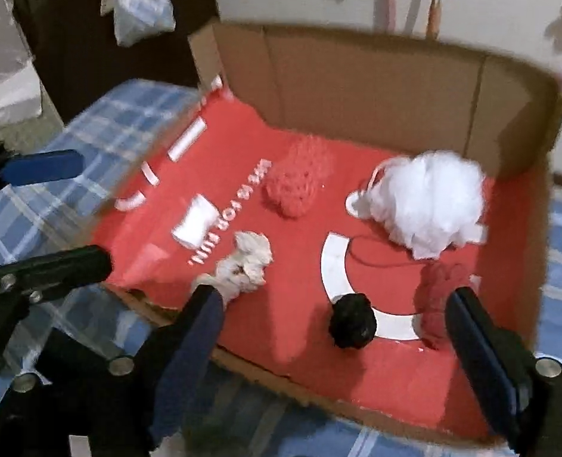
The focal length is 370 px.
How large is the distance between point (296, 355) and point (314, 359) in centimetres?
1.4

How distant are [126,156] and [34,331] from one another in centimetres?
25.7

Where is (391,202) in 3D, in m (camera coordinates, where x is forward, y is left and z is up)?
(0.277, -0.086, 0.020)

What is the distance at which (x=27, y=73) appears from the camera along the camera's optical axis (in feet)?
2.560

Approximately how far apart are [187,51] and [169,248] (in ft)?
4.167

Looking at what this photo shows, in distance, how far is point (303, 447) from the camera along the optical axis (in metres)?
0.226

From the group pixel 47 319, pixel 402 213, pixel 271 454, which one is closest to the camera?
pixel 271 454

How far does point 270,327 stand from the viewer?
28.3 centimetres

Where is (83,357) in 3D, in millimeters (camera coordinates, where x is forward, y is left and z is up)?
(226, 144, -94)

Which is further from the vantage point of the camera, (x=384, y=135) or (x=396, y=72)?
(x=384, y=135)

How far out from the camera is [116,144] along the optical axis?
48.4cm

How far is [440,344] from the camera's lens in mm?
239

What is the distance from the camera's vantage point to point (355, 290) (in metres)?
0.288

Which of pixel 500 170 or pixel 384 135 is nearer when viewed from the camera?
pixel 500 170

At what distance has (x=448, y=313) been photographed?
10.9cm

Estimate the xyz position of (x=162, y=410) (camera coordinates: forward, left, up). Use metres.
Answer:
(0.074, 0.028, -0.041)

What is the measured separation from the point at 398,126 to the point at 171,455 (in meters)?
0.352

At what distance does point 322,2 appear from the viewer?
112.5 cm

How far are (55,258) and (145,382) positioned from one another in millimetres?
86

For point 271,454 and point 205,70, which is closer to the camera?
point 271,454

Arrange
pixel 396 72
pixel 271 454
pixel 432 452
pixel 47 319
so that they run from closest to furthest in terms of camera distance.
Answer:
1. pixel 432 452
2. pixel 271 454
3. pixel 396 72
4. pixel 47 319

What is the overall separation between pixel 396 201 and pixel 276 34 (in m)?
0.201

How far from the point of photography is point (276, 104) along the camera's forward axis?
39.9cm
